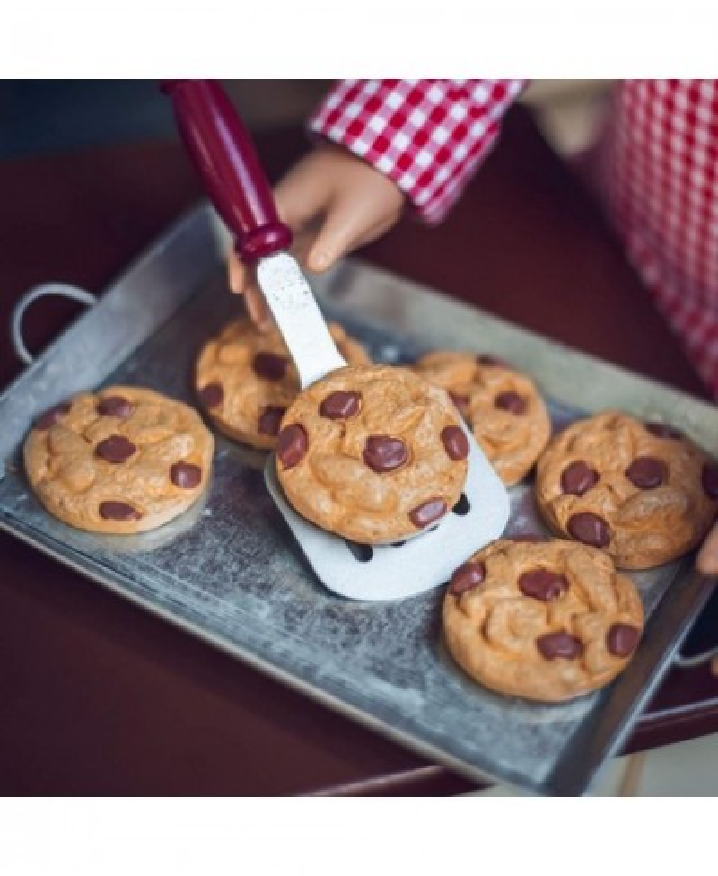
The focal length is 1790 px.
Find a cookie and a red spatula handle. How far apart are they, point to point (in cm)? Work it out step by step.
Cookie: pixel (541, 618), depth ≈ 32.3 cm
Red spatula handle: pixel (228, 166), depth ≈ 34.5 cm
Gap in the image plane ≈ 10.3 cm
Depth gap = 34.5 − 32.3 = 2.2 cm
Straight-line distance = √(gap in the image plane² + depth gap²) = √(10.3² + 2.2²) = 10.5 cm
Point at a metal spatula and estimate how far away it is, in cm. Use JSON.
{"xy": [318, 359], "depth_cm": 34.6}
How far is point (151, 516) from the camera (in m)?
0.344
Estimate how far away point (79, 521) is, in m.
0.342
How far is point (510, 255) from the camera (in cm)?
41.0
